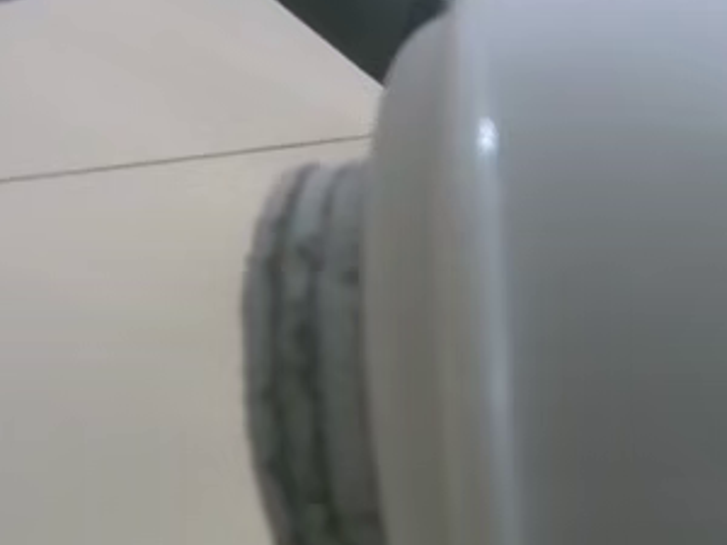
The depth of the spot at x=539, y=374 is 50 mm.
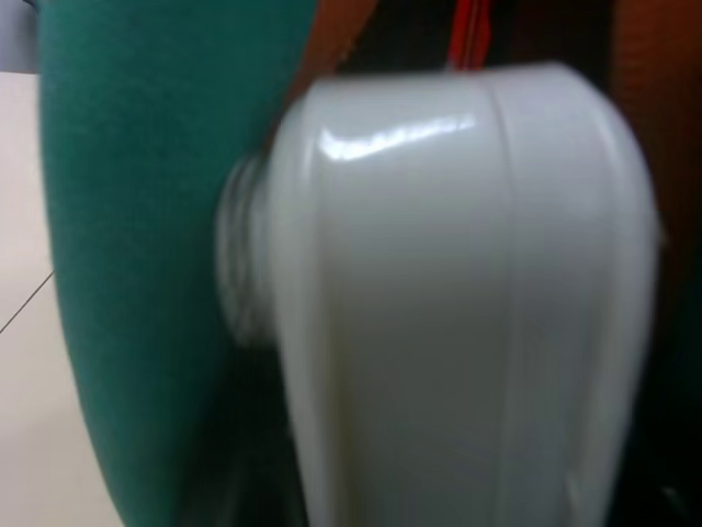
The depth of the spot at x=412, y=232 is 55 mm.
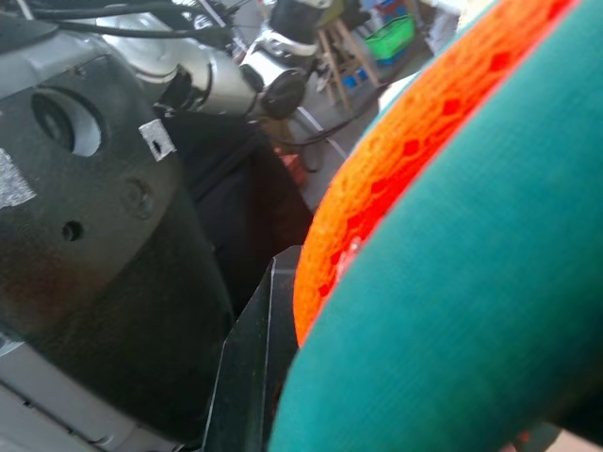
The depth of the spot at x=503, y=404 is 50 mm.
